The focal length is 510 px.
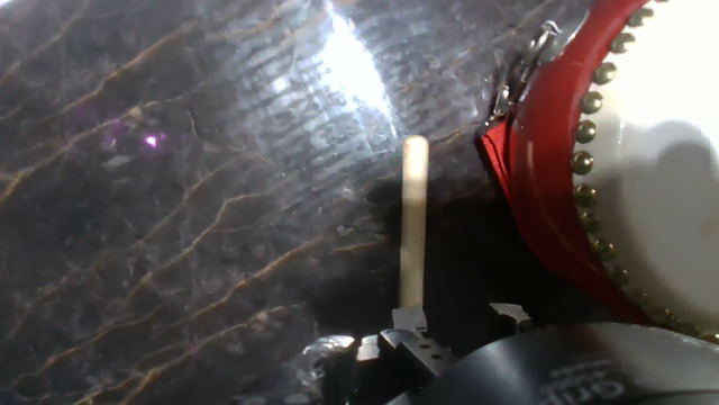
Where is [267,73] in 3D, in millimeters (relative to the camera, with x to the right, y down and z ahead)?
(-59, -79, 303)

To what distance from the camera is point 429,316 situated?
32.5 cm

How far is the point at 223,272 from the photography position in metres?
0.321

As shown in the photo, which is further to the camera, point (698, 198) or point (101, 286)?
point (101, 286)

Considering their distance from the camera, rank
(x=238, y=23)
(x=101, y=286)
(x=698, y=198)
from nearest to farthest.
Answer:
(x=698, y=198) < (x=238, y=23) < (x=101, y=286)

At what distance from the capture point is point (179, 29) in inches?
11.82

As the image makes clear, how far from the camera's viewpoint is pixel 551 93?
0.747 feet

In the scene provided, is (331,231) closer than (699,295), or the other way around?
(699,295)

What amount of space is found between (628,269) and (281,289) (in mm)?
199

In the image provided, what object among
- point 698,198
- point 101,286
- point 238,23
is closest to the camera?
point 698,198

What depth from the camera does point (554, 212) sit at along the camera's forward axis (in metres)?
0.231

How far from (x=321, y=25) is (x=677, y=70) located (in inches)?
7.36

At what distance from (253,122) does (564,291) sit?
22.1 centimetres

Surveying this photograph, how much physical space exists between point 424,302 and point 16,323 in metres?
0.261

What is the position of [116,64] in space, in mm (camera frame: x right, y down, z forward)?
(-149, -84, 303)

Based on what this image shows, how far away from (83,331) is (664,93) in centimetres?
34.5

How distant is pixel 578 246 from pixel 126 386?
288 millimetres

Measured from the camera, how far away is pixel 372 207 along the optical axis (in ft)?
1.032

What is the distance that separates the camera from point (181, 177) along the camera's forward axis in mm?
312

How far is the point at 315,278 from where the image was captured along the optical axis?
321 millimetres

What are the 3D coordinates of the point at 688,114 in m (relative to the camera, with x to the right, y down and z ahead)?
(0.124, -0.035, 0.196)

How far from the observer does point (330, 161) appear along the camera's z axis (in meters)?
0.310
